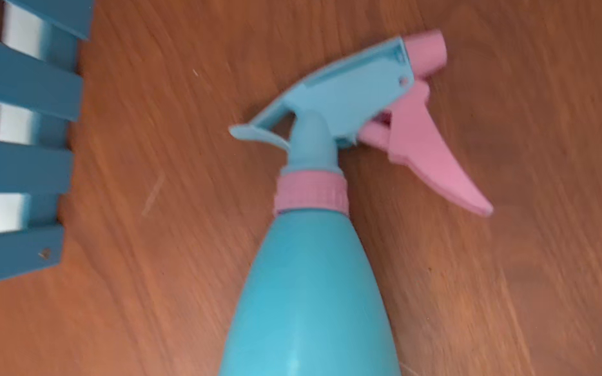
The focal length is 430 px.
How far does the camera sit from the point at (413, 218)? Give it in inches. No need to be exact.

8

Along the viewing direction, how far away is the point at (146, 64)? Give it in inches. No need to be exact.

9

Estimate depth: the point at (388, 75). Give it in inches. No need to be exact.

8

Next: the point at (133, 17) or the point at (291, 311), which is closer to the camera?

point at (291, 311)

